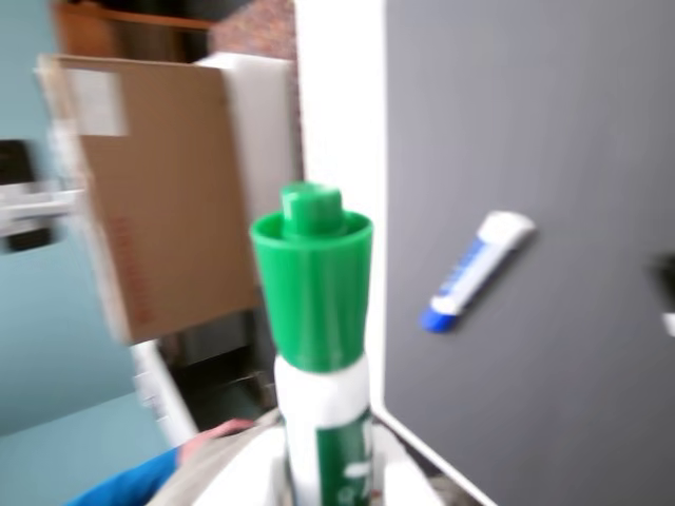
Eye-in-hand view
**distance from the blue marker at pixel (x=475, y=269) to the mat at pixel (x=548, y=127) (cm)?**
9.9

**what depth is the mat at pixel (x=548, y=127) at
Use cm.**
21.5

**How far apart are the cardboard box at pixel (x=159, y=201) and the point at (x=10, y=80) in real space, point to point (cm)?**
218.7

**Would the blue marker at pixel (x=475, y=269) be farther from the viewpoint than the cardboard box at pixel (x=159, y=201)?**
no

